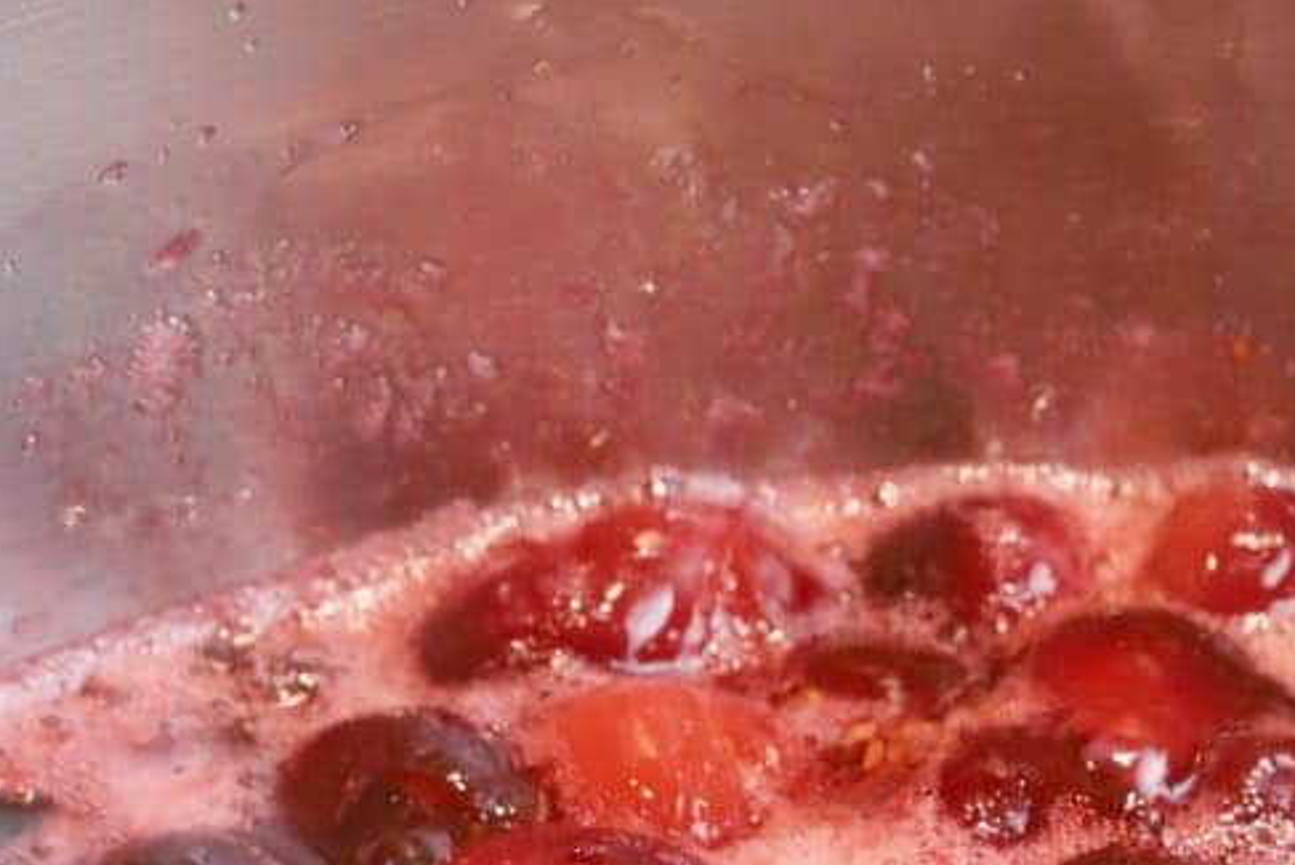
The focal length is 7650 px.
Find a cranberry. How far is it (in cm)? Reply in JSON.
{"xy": [626, 592], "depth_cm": 37.3}
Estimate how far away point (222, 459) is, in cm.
37.3
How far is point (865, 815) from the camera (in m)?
0.367
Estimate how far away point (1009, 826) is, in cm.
36.5
